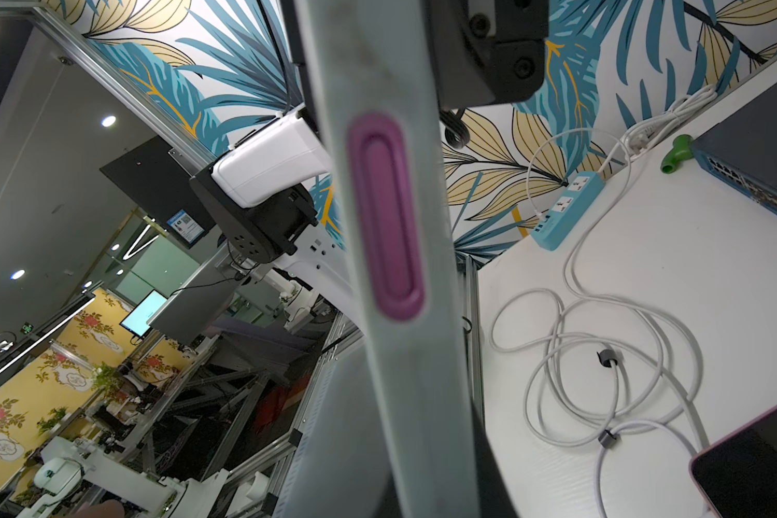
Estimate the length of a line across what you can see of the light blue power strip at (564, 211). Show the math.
Physical size ≈ 16.4 cm
Endpoints: (539, 245), (595, 172)
Apparent size = √((595 - 539)² + (245 - 172)²) = 92 px
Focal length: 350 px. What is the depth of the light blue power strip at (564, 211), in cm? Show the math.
Distance = focal length × physical size / apparent size = 350 × 16.4 / 92 = 62.4 cm
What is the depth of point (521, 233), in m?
0.807
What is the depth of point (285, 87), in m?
0.690
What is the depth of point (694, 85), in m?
0.650
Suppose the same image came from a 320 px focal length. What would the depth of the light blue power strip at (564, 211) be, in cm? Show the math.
Distance = focal length × physical size / apparent size = 320 × 16.4 / 92 = 57.0 cm
